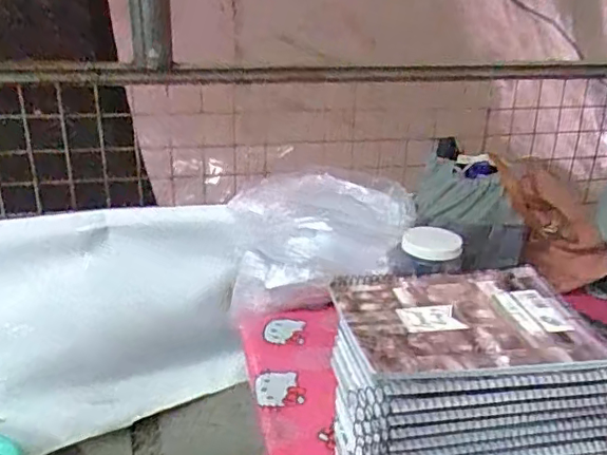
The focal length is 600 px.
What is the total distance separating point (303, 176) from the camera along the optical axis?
1.079 m

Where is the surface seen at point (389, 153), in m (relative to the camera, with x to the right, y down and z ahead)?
(0.161, -0.138, 1.116)

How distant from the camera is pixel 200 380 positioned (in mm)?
1122

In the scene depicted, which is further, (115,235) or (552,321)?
(115,235)

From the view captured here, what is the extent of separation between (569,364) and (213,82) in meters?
0.706

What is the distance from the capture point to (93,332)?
1.061 metres

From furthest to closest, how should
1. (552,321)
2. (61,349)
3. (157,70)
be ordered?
(61,349) > (157,70) > (552,321)

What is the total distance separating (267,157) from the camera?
1.066m

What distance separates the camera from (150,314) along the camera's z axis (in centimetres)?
107.4

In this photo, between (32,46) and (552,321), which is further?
(32,46)

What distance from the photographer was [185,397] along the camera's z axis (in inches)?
44.48

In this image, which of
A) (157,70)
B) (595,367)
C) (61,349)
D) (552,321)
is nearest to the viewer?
(595,367)

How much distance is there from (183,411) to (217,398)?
71 millimetres

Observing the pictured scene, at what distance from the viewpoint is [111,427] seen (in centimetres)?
108.3

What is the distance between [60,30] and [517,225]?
0.839m

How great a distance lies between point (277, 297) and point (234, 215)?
152mm

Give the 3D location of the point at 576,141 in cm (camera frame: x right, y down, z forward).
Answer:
(58.2, -18.2, 126.1)

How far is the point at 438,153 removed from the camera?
41.98 inches

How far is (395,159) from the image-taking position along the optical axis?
1125 millimetres

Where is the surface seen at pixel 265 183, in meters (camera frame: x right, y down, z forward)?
(-0.070, -0.082, 1.101)

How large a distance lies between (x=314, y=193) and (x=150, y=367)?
440 mm

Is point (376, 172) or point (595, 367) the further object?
point (376, 172)

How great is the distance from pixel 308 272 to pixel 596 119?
74.4cm
